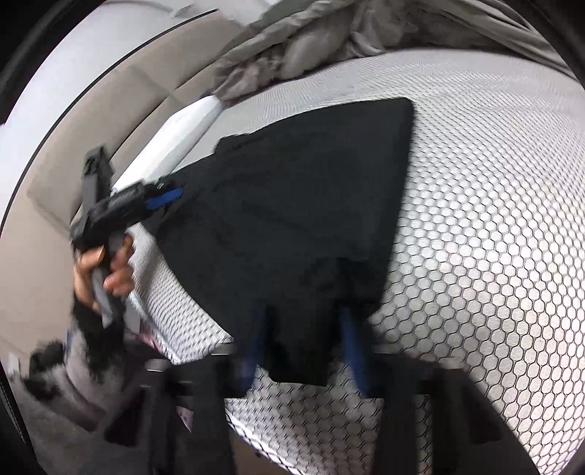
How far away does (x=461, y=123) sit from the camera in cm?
14.8

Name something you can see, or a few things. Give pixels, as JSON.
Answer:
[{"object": "pants", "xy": [293, 204]}]

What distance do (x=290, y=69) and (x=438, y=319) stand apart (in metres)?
0.680

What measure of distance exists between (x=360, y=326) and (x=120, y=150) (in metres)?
1.391

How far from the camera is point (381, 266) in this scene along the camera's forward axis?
0.134 meters

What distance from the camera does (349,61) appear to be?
0.379 meters

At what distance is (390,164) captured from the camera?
162 millimetres

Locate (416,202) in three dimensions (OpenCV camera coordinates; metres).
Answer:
(0.083, -0.034, 0.142)

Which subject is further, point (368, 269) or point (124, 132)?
point (124, 132)

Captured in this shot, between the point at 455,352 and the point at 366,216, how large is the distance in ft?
0.349

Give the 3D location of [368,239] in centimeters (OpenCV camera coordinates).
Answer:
(4.5, -0.8, 14.3)

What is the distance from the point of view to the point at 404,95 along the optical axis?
0.214 metres

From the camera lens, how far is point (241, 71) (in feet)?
1.717

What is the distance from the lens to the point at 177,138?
1.954 ft

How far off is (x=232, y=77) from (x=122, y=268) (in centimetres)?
67.6

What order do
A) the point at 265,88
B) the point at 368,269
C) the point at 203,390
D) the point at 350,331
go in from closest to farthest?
the point at 203,390 → the point at 350,331 → the point at 368,269 → the point at 265,88

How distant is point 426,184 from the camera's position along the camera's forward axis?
5.63 inches

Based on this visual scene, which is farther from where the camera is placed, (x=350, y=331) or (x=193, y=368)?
(x=350, y=331)
